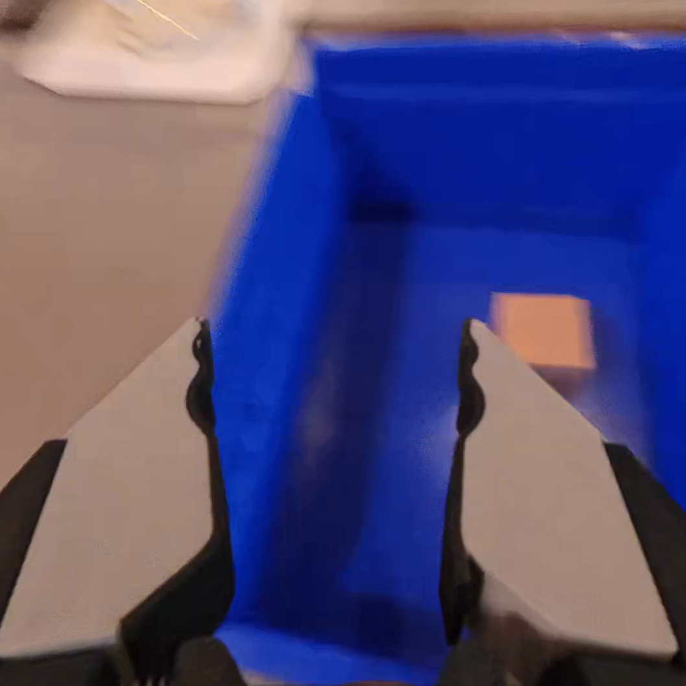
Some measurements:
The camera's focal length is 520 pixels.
Measured from the camera, the point at x=444, y=137 is 30.8 cm away.
Between the point at x=362, y=220 and the point at x=23, y=535, the one lying at greater depth is the point at x=362, y=220.
A string stretched from the point at x=168, y=662 to the point at x=447, y=542 would measure 4.0 cm.
The point at x=168, y=662 lies at roughly 6.6 cm from the camera.
The picture puts the point at x=326, y=333 at a depth of 31.7 cm.
Judging by eye, the point at x=447, y=542 is 7.3 cm from the camera.
Judging by eye, the point at x=668, y=400 is 25.5 cm from the camera.
